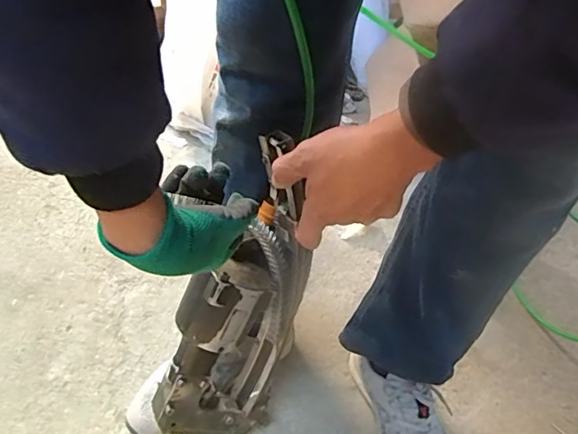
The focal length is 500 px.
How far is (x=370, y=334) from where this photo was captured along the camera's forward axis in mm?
662

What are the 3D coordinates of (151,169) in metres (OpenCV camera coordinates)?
(-0.095, -0.032, 0.346)

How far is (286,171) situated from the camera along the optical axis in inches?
17.96

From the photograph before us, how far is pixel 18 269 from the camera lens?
884mm

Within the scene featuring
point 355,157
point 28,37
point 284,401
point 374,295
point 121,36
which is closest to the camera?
point 28,37

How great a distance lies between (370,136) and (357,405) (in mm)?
508

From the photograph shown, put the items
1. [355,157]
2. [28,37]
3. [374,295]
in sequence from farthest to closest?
[374,295] → [355,157] → [28,37]

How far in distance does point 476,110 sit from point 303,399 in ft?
1.82

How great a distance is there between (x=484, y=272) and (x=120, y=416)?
532 mm

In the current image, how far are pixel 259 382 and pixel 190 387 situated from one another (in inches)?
3.50

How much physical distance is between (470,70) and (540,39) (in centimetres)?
4.2

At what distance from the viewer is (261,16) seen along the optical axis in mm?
428

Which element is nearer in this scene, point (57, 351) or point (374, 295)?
point (374, 295)

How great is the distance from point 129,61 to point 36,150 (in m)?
0.08

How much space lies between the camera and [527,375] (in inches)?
31.97

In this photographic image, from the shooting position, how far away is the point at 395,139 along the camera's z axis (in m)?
0.37

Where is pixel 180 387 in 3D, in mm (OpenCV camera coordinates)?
(-128, 202, 588)

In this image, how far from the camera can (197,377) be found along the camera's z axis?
59.8cm

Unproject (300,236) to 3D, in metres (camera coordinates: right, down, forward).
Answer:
(0.012, 0.020, 0.498)

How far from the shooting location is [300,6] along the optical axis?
432 mm

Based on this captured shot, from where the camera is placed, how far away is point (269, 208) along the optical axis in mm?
578

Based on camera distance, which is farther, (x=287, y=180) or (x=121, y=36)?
(x=287, y=180)

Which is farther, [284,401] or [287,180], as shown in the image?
[284,401]
